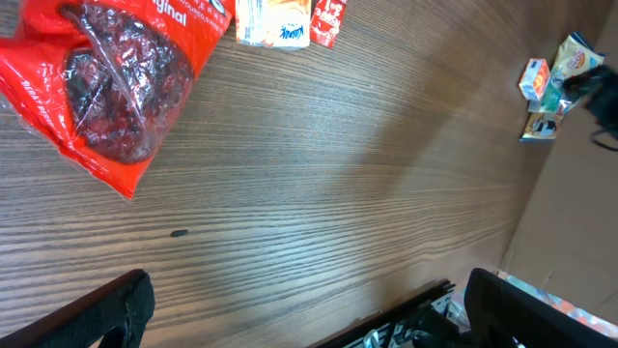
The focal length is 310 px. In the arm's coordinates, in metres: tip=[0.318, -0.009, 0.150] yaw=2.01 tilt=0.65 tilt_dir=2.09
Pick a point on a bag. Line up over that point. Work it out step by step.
Bag: pixel (103, 58)
Spot straight below the gripper: (164, 146)
Gap right in the picture ≈ -0.029 m
Gap up in the picture ≈ 0.061 m
Picture right, in the arm's axes = (cos(yaw), sin(yaw)) = (cos(2.01), sin(2.01)) = (-0.425, 0.905)
Picture up, in the arm's axes = (-sin(yaw), cos(yaw)) = (-0.905, -0.425)
Move = gap right × picture right + gap up × picture up = -0.029 × (-0.425, 0.905) + 0.061 × (-0.905, -0.425) = (-0.043, -0.052) m
New position = tip + move = (0.318, -0.009) + (-0.043, -0.052) = (0.275, -0.061) m
Length of the move = √((-0.043)² + (-0.052)²) = 0.067 m
Already lined up (within 0.02 m)? 0.067 ≥ 0.02, so no
